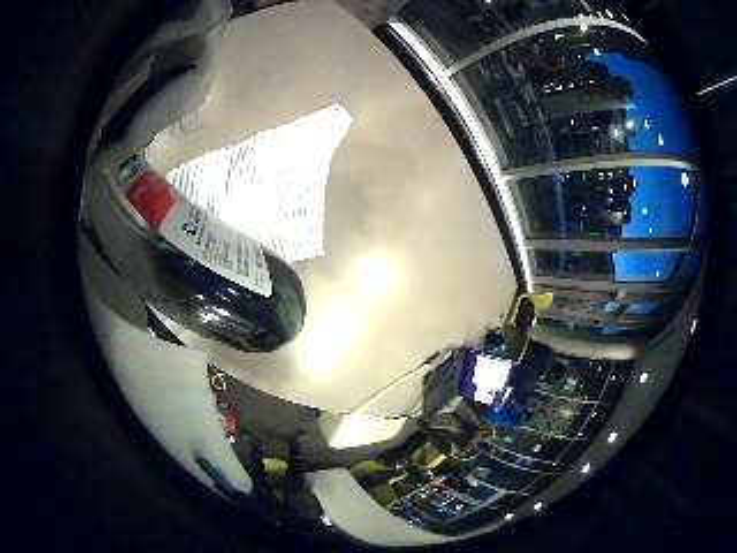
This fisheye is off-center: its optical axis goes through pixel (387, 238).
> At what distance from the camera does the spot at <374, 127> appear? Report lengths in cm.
40.7 centimetres.
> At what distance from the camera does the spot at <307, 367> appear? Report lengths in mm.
300 millimetres.
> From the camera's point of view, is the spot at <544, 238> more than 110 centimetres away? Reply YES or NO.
YES.
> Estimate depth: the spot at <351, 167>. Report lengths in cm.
37.6 centimetres.
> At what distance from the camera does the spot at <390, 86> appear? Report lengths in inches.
17.0 inches.
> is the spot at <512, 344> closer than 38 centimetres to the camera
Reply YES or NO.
NO.
